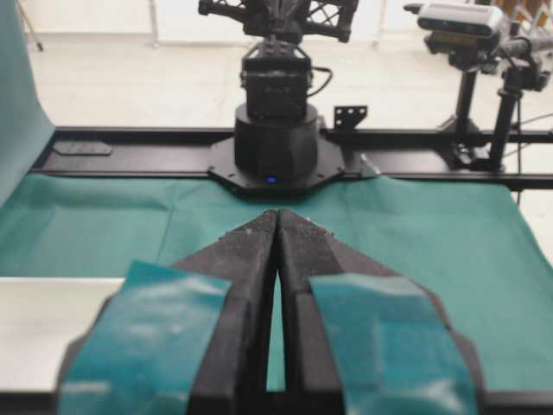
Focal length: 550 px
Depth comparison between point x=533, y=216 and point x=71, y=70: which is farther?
Point x=71, y=70.

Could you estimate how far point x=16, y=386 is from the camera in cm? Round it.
Roughly 48 centimetres.

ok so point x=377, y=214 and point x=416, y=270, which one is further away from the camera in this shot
Point x=377, y=214.

